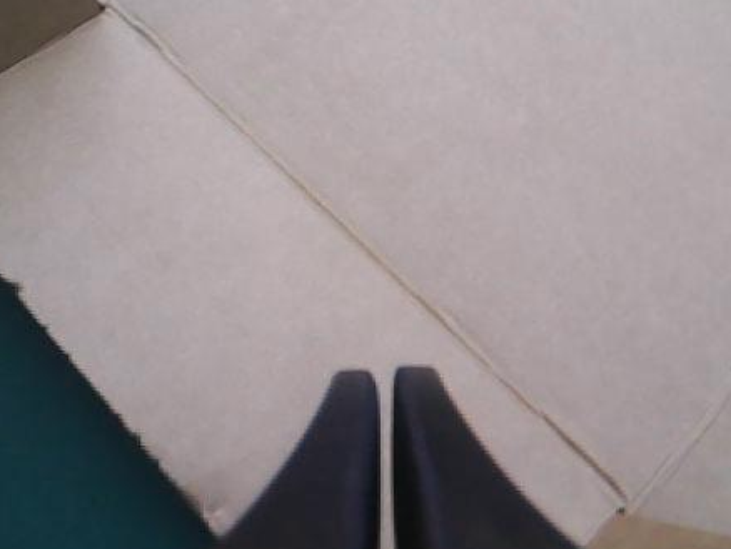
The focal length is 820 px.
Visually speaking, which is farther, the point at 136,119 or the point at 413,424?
the point at 136,119

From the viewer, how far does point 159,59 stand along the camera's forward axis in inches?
13.18

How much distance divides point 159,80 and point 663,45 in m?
0.202

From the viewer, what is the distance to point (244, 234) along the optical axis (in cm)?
30.8

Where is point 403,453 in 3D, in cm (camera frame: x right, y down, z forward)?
(0.4, 2.0, 9.7)

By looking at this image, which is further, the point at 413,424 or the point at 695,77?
the point at 695,77

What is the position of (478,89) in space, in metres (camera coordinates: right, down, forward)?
(0.045, -0.073, 0.321)

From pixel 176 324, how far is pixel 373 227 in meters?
0.079

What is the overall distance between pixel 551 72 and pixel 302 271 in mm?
126

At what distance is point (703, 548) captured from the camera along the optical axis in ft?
0.761

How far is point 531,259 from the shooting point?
30.1 cm

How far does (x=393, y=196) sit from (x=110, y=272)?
0.108 m

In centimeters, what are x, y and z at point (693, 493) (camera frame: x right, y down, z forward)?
(10.7, 7.1, 27.5)

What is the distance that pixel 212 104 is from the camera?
327mm

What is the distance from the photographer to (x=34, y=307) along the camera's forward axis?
0.305 m

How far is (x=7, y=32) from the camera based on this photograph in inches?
12.80

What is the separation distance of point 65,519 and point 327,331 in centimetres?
10.7

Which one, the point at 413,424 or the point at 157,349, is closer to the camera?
the point at 413,424

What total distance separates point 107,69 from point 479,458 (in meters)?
0.290

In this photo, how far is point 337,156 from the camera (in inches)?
12.52

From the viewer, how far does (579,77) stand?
31.9cm
